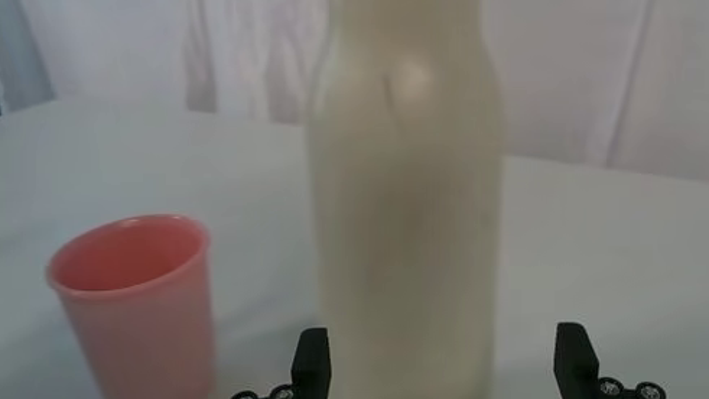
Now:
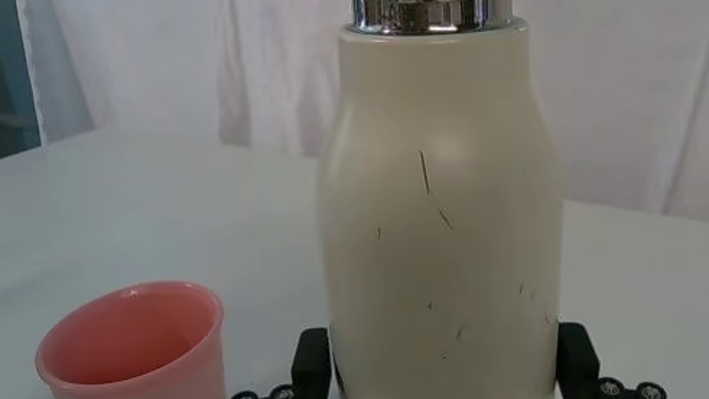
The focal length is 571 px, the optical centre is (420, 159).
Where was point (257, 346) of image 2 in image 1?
[235, 283]
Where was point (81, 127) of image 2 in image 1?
[42, 98]
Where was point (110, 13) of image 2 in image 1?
out of view
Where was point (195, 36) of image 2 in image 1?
[159, 6]
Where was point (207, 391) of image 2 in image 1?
[197, 303]
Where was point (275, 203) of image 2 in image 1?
[244, 163]
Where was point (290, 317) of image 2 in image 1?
[264, 259]
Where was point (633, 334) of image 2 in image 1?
[570, 265]
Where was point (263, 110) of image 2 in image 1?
[229, 78]
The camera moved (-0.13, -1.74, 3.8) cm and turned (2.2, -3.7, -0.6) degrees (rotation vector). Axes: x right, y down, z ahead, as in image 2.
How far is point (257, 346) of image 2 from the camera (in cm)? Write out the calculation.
Match in image 1: (235, 283)
Lens distortion: small
Without the rotation = (235, 283) rotated by (-2.2, 3.7, 0.6) degrees = (272, 302)
Parallax in y = 302 - 346 = -44 px
Pixels from centre = 302 - 159 = 143 px
Depth = (focal length * move down - pixels from centre * move ahead) / parallax = (571 * (-1.74) - 143 * 3.8) / (-44) = (-993.54 - 543.4) / (-44) = -1536.94 / (-44) = 34.9 cm
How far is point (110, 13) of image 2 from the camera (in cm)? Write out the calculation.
Match in image 1: out of view, so can't triangulate
Depth ≈ 78.4 cm
